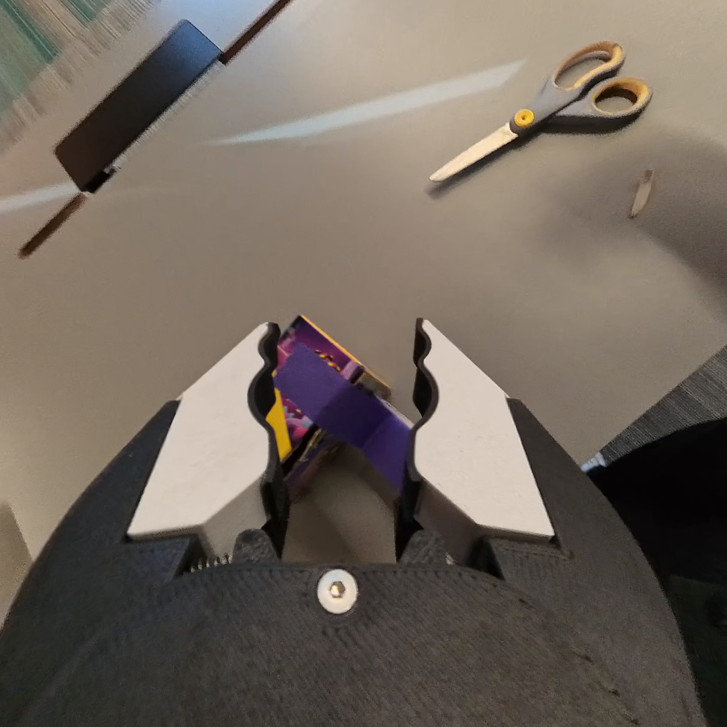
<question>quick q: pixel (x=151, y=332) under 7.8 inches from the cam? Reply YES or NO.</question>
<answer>NO.</answer>
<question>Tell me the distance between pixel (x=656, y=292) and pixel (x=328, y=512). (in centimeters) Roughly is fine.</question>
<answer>33</answer>
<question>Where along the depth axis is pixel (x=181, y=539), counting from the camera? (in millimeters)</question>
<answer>61</answer>
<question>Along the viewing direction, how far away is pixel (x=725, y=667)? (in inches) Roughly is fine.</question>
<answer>9</answer>
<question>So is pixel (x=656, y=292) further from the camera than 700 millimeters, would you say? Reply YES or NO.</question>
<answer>NO.</answer>
